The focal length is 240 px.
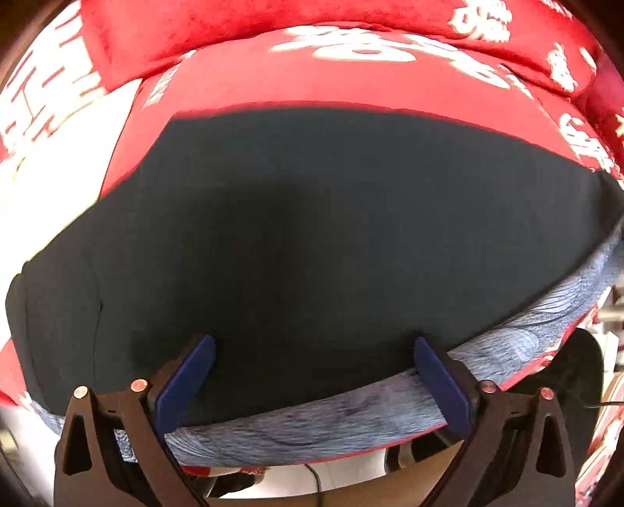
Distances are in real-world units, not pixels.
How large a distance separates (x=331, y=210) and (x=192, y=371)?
97 millimetres

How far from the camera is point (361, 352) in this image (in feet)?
0.337

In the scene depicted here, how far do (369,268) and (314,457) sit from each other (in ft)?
0.307

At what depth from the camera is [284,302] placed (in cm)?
10.7

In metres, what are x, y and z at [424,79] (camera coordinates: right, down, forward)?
(0.111, -0.186, 0.168)

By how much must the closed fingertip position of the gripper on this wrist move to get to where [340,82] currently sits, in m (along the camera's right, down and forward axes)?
(0.023, -0.189, 0.030)

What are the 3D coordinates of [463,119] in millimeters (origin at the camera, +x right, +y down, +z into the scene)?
(126, -123, 147)

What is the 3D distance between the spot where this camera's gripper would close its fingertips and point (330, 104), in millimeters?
154

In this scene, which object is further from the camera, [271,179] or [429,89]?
[429,89]

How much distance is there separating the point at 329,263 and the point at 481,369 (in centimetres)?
9.7

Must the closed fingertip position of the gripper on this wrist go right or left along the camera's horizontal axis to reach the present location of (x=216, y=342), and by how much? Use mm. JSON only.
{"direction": "left", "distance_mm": 46}

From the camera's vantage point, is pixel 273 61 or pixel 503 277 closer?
pixel 503 277

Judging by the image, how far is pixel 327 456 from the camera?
8.5 cm

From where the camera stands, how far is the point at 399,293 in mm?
107

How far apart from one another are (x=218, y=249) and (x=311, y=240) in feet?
0.150

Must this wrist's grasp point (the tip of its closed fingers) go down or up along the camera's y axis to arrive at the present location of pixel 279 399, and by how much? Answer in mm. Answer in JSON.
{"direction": "down", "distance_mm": 28}

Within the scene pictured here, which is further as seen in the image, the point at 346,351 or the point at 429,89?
the point at 429,89

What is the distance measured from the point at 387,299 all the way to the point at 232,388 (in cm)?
8.5

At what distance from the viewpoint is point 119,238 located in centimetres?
11.5

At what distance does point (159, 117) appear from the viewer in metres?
0.163

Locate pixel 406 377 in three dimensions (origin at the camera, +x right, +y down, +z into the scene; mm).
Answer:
(43, 52, 98)

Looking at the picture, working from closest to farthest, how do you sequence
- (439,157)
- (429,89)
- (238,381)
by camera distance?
(238,381)
(439,157)
(429,89)

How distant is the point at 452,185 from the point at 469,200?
0.57 inches

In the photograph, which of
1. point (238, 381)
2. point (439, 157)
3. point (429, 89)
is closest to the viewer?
point (238, 381)

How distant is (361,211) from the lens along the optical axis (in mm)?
116

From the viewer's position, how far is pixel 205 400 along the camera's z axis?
0.098 metres

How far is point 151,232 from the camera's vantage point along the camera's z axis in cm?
11.4
